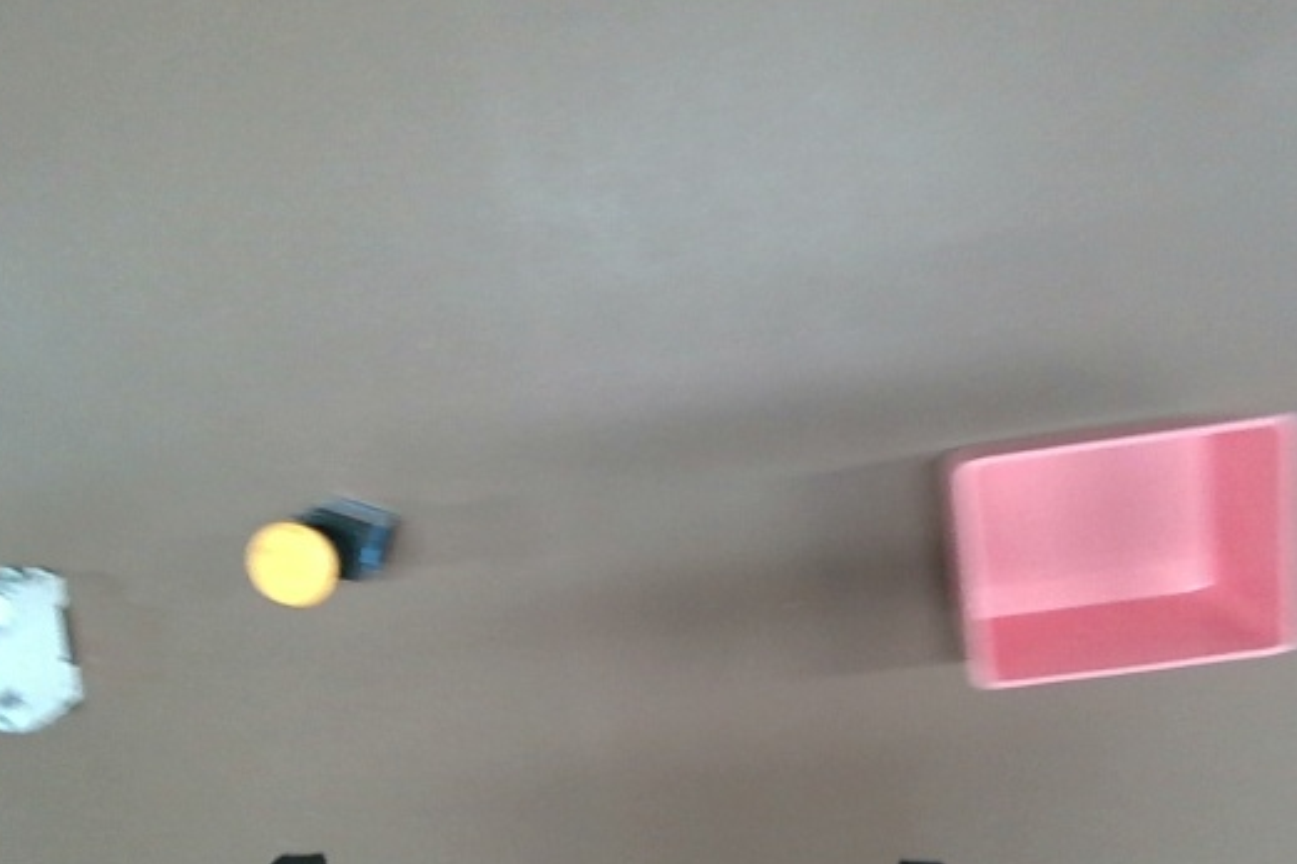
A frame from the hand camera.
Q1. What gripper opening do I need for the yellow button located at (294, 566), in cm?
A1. The yellow button located at (294, 566): about 4.3 centimetres.

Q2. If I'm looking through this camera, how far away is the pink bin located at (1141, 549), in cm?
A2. Its depth is about 49.4 centimetres.

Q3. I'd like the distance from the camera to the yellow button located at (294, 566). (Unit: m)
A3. The depth is 0.440 metres.

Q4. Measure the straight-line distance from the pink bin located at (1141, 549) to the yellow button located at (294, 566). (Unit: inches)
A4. My estimate is 16.4 inches.

